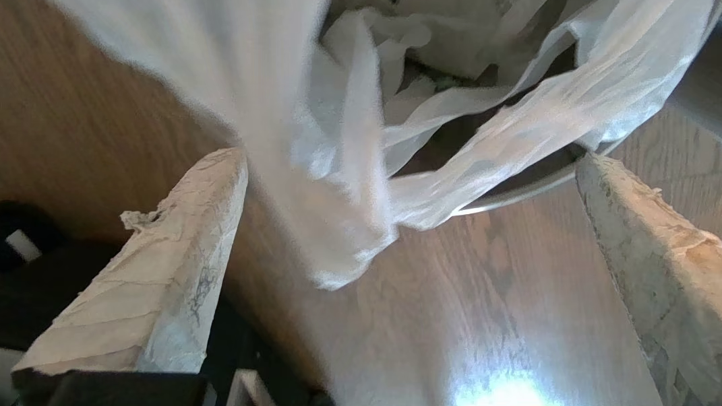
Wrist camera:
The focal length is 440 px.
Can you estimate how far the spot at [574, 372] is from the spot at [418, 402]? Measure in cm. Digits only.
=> 26.9
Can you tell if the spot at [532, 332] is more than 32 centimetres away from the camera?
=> yep
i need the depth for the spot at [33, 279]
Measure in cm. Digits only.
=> 48.1
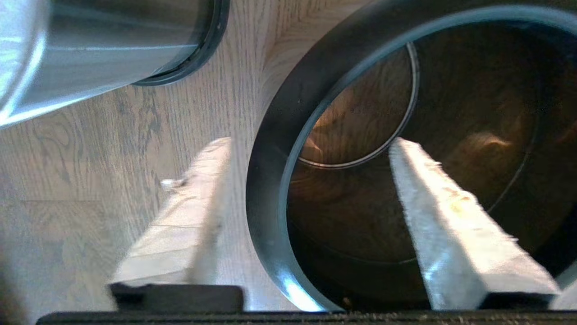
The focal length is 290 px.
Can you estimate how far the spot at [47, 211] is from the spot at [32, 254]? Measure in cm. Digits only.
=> 10.7
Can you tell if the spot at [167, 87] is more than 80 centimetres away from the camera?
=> nope
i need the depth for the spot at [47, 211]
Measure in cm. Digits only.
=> 50.2
